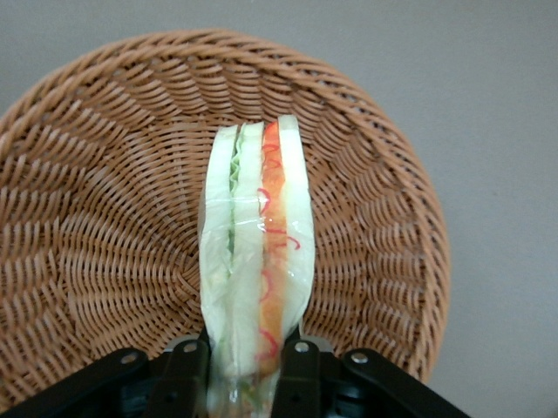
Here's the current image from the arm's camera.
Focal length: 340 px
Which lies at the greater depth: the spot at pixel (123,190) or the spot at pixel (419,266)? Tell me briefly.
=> The more distant is the spot at pixel (123,190).
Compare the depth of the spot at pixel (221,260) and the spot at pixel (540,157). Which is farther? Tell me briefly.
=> The spot at pixel (540,157), by depth.
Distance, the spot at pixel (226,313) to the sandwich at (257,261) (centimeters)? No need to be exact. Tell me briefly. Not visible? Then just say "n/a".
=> It comes to 2 cm.
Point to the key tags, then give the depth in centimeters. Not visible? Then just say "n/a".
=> n/a
